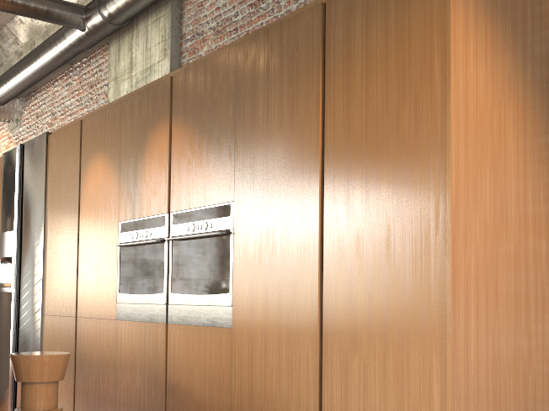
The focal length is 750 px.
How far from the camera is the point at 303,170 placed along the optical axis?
4.15 meters

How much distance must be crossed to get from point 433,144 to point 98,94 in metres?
6.51

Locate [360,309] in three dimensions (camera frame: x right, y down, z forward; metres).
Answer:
(0.43, 0.52, 3.66)

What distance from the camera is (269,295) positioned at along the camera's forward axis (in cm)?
432

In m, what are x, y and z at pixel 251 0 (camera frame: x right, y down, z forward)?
(-0.19, -1.73, 6.48)

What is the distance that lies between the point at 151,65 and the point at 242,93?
10.7 feet

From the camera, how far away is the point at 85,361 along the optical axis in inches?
257

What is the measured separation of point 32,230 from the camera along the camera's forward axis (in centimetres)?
790

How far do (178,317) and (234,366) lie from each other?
797 mm

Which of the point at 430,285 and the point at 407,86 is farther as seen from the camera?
the point at 407,86

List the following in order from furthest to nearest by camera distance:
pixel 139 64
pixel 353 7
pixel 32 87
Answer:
pixel 32 87
pixel 139 64
pixel 353 7

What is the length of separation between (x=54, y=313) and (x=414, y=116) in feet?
16.1

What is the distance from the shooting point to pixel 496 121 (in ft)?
11.4

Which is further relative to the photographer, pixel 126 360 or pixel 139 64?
pixel 139 64

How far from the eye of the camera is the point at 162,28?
7613 millimetres

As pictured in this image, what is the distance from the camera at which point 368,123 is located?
12.3 feet

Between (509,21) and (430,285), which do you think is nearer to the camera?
(430,285)

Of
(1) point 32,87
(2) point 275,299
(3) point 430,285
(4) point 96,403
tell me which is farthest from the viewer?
(1) point 32,87

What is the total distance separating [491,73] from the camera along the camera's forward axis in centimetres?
348

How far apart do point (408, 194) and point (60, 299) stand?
463cm

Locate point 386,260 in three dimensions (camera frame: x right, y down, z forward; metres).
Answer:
(0.53, 0.27, 3.54)

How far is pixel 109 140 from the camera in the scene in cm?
642

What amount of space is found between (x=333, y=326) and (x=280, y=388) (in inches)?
23.1
